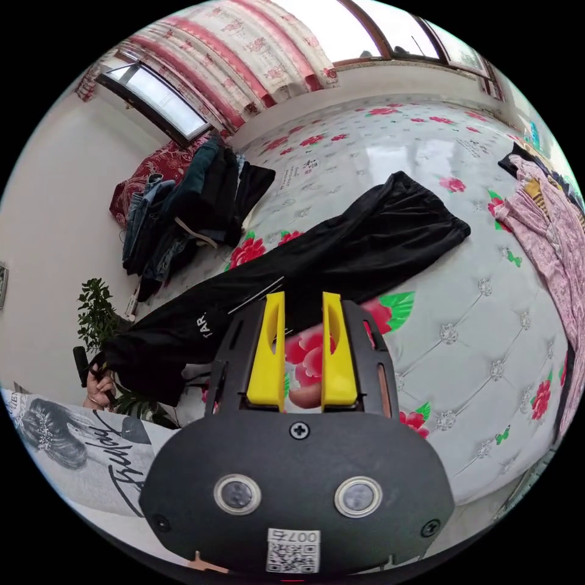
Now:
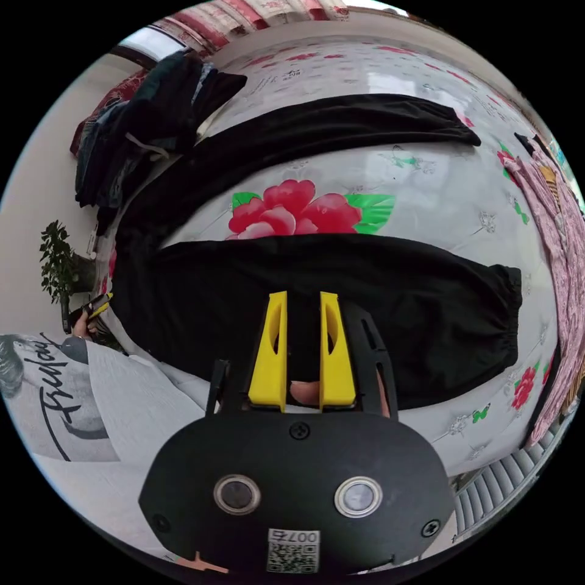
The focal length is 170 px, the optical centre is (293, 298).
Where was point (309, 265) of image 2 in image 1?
hidden
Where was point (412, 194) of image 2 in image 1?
[425, 287]
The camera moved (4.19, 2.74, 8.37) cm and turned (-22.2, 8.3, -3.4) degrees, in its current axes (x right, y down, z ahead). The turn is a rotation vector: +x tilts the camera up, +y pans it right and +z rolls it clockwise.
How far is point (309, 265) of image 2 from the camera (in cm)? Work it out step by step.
In image 1: hidden, so can't triangulate
Depth: about 18.8 cm
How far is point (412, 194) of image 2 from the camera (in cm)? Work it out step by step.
In image 1: (425, 287)
Lens distortion: too large to triangulate
Depth: about 15.4 cm
